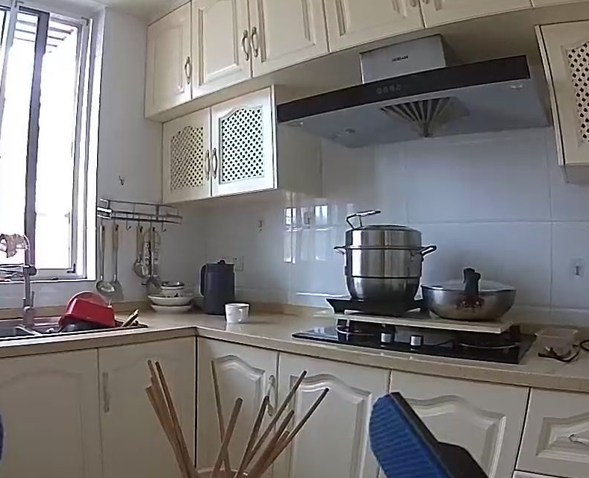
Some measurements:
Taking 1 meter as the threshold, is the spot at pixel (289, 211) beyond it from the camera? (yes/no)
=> yes
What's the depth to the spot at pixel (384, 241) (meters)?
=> 1.51 meters
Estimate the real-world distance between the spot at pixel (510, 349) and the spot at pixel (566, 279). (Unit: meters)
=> 0.43 meters
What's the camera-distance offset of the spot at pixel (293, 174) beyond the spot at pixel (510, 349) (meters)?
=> 0.69 meters
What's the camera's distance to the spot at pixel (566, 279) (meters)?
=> 1.44 meters
